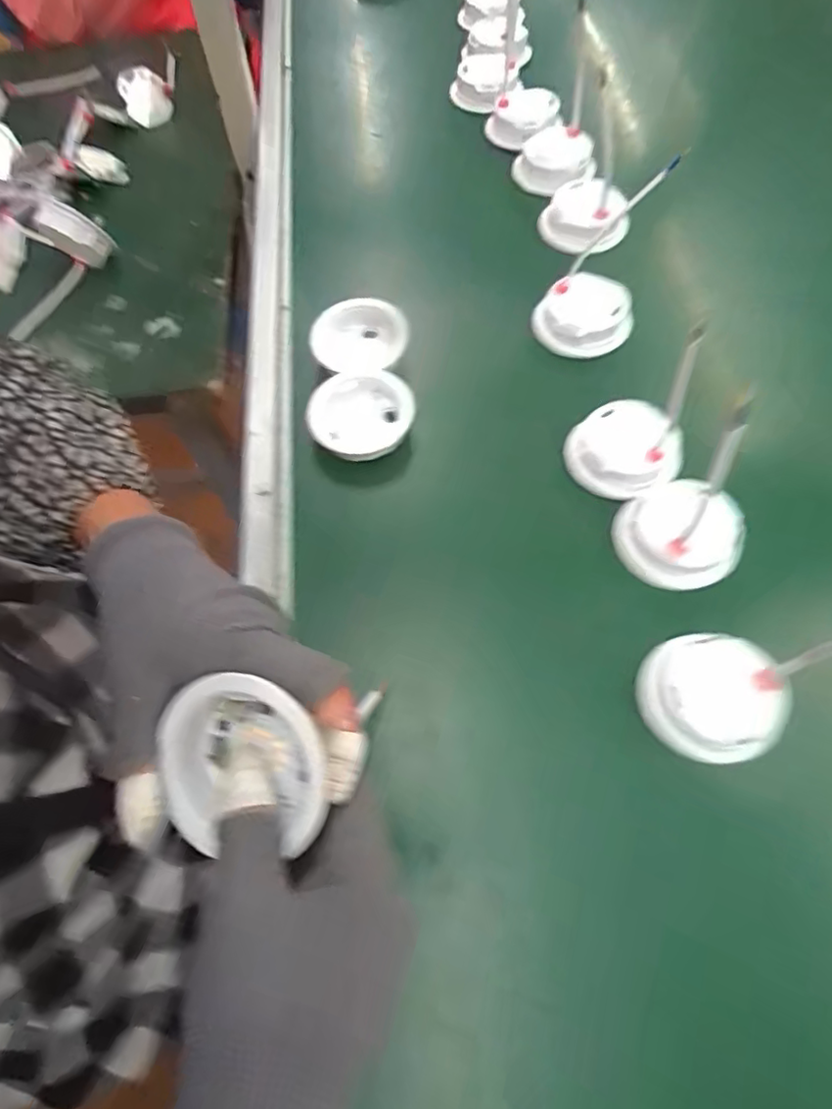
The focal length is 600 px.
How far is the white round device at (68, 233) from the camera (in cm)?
54.7
